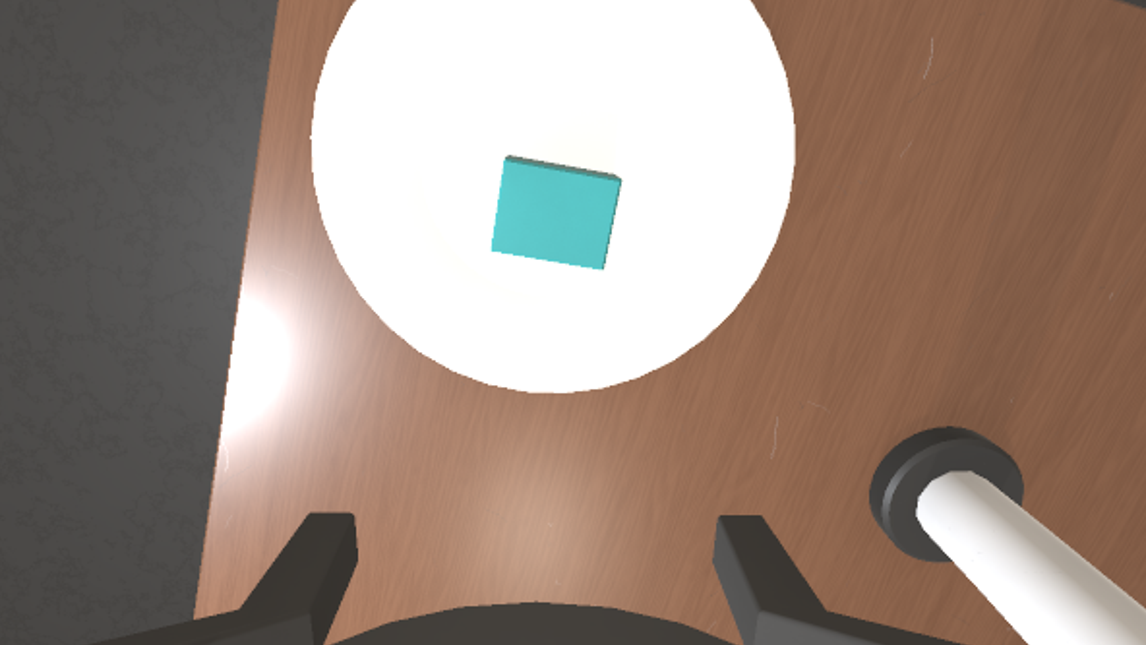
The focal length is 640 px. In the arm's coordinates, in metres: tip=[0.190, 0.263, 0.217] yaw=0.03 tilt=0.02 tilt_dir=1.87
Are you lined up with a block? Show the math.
Block: pixel (554, 212)
Going straight down, the gripper lands at: (543, 251)
Gap right in the image ≈ 0.005 m
Gap up in the image ≈ 0.028 m
Image right, in the arm's axes = (cos(yaw), sin(yaw)) = (cos(0.03), sin(0.03)) = (1.000, 0.030)
Image up, in the arm's axes = (-sin(yaw), cos(yaw)) = (-0.030, 1.000)
Move = gap right × image right + gap up × image up = 0.005 × (1.000, 0.030) + 0.028 × (-0.030, 1.000) = (0.004, 0.028) m
New position = tip + move = (0.190, 0.263) + (0.004, 0.028) = (0.194, 0.291) m
Length of the move = √(0.004² + 0.028²) = 0.028 m
Lined up (within 0.02 m)? 0.028 ≥ 0.02, so no
